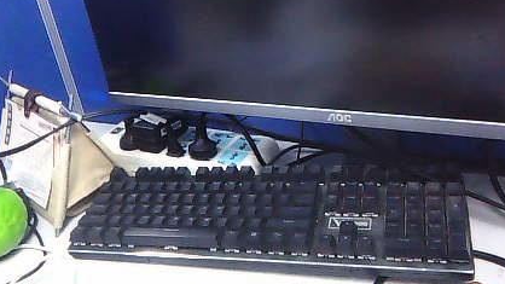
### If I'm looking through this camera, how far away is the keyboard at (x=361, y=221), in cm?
That's 55.8 cm.

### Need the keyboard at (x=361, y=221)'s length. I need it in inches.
Roughly 16.6 in.

